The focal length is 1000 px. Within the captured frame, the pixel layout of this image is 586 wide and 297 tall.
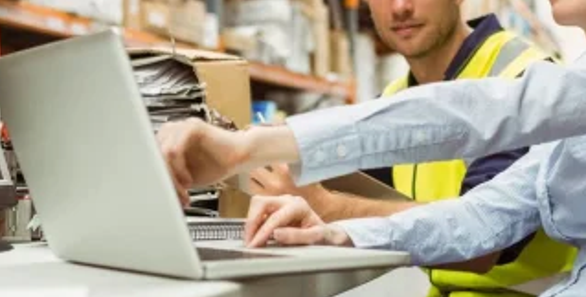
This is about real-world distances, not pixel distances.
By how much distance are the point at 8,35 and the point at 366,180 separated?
7.44 feet

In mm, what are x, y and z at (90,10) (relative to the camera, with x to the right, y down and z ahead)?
(-672, -462, 3328)

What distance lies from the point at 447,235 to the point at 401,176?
83cm

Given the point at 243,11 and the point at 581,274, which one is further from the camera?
the point at 243,11

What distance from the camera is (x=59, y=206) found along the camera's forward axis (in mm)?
1194

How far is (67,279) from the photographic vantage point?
3.37 ft

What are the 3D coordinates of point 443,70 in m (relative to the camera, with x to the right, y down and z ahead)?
(0.39, -0.20, 2.56)

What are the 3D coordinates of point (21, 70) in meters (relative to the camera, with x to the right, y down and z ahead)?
(-0.31, -0.09, 1.16)

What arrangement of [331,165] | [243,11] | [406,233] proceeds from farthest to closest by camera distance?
1. [243,11]
2. [406,233]
3. [331,165]

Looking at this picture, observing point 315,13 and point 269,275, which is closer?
point 269,275

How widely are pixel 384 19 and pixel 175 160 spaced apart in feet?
5.14

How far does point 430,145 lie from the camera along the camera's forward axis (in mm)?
1222

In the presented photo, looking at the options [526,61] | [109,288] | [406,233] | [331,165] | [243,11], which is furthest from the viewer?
[243,11]

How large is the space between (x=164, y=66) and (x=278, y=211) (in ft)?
2.57

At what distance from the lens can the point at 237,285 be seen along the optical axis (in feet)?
3.02

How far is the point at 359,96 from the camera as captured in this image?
6.37m

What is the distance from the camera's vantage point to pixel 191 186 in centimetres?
118

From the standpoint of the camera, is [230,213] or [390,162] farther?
[230,213]

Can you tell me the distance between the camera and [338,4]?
644 centimetres

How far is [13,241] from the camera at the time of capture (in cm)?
167

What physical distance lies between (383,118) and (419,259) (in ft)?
1.17

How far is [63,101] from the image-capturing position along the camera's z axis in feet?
3.55

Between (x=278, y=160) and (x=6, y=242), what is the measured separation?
0.56 meters
